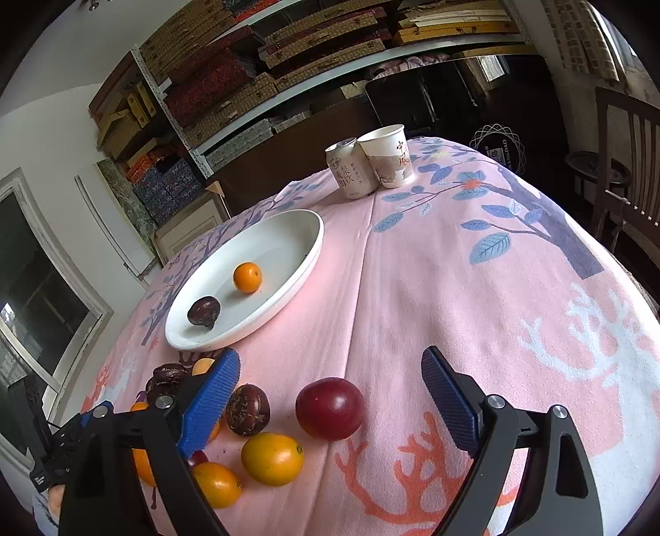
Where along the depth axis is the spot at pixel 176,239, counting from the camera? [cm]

131.8

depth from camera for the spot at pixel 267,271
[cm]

32.5

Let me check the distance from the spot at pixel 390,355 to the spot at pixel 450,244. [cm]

11.2

